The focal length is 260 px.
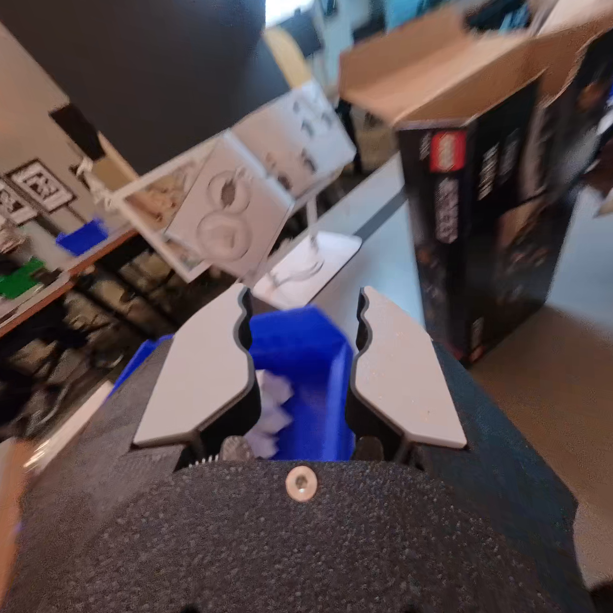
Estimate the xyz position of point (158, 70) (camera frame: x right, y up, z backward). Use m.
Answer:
(-0.186, 0.295, -0.322)

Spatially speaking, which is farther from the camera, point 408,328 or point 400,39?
point 400,39

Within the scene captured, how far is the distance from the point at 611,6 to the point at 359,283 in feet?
2.305

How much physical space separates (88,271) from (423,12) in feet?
22.396

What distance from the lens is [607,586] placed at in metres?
0.176

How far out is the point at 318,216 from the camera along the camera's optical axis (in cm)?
222.2

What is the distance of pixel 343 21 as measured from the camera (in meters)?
4.454

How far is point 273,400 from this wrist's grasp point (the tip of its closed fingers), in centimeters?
17.9

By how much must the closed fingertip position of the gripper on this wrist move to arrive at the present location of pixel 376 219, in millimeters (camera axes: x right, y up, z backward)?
(163, 192, -450)

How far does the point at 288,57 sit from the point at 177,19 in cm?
16.1

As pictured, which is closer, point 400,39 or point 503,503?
point 503,503

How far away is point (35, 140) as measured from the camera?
283.6cm

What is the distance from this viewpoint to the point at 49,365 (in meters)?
1.989

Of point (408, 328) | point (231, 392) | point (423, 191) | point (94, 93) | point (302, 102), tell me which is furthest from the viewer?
point (302, 102)

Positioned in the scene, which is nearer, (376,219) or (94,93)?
(94,93)

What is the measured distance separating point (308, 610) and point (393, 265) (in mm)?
477

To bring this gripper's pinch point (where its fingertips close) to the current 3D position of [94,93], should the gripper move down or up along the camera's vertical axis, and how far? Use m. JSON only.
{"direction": "up", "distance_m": 0.234}

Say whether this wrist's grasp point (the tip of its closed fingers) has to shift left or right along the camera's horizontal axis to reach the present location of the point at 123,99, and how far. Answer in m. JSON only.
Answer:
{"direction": "left", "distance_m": 0.218}

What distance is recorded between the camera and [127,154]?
31.4cm

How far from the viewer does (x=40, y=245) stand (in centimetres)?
284.5

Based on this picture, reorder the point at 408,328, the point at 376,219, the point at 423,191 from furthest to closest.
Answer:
the point at 376,219
the point at 423,191
the point at 408,328

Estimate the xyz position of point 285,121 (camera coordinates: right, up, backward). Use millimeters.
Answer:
(-31, 282, -391)

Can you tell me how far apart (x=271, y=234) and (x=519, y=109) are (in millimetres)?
281

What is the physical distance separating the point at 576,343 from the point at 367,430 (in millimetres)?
348

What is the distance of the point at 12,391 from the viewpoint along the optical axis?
6.492ft

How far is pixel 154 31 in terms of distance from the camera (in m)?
0.317

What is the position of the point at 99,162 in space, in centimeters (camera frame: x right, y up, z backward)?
(-125.3, 87.2, -155.9)
